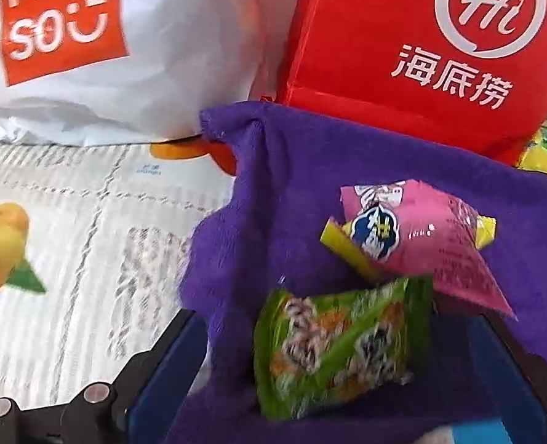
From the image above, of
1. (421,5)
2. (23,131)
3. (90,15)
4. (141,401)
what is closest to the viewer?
(141,401)

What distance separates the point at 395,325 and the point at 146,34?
7.45 inches

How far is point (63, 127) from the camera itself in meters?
0.231

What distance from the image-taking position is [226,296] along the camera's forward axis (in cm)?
15.3

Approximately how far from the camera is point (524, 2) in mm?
178

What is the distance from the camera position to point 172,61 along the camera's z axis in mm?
201

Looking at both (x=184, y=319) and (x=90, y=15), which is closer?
(x=184, y=319)

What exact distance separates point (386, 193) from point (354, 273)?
5.3 centimetres

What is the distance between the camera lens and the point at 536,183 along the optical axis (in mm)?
278

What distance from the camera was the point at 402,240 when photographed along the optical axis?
174 mm

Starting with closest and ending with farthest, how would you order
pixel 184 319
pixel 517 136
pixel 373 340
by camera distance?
pixel 184 319, pixel 373 340, pixel 517 136

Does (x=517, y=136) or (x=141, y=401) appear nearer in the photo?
(x=141, y=401)

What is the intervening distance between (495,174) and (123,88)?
0.939 ft

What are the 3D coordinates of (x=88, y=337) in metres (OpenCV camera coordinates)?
(-0.092, 0.056, 0.165)

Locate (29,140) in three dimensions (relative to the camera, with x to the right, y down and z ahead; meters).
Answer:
(-0.183, -0.057, 0.233)

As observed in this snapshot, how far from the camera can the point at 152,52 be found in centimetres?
19.0

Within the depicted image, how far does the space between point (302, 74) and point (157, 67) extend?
3.93 inches

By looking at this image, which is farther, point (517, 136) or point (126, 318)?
point (517, 136)

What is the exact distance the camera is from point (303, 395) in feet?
0.447

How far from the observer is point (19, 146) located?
233 mm

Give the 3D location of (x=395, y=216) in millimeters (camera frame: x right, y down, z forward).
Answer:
(59, -3, 179)

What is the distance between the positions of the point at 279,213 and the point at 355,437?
0.143 meters

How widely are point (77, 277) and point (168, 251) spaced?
0.179 feet
